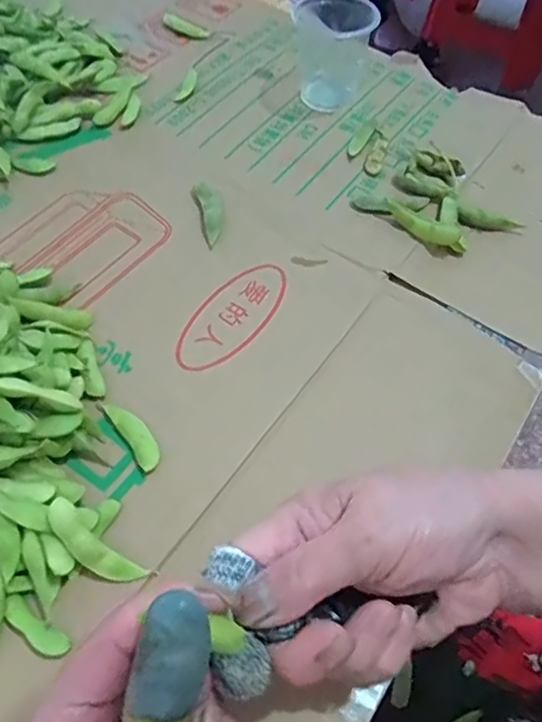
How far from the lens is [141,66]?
512 mm

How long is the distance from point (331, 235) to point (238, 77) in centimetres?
19.1

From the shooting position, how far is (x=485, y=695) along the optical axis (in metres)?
0.44

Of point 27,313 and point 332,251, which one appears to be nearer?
point 27,313

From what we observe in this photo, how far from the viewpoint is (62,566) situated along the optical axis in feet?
0.91

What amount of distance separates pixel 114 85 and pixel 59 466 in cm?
33.0

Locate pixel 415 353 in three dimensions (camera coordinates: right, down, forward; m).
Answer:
(0.090, -0.004, 0.375)

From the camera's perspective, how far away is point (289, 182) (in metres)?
0.44

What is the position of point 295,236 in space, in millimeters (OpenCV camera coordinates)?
(17, -86, 419)

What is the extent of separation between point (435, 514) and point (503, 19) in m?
1.96

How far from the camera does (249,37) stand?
0.54 metres

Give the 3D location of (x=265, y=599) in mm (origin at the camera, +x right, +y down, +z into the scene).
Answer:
(-2, 87, 221)

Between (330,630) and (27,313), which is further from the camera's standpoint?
(27,313)

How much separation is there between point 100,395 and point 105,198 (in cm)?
16.2

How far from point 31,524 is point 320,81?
0.40m

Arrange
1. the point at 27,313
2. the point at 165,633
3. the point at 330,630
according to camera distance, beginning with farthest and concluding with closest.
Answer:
the point at 27,313 → the point at 330,630 → the point at 165,633

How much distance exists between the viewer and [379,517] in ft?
0.73

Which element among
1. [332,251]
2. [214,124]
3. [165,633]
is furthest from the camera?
[214,124]

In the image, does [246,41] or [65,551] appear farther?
[246,41]

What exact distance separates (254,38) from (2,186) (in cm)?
26.0

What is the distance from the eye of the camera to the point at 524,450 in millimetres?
1124

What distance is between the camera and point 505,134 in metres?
0.48

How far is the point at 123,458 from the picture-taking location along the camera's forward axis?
0.33m
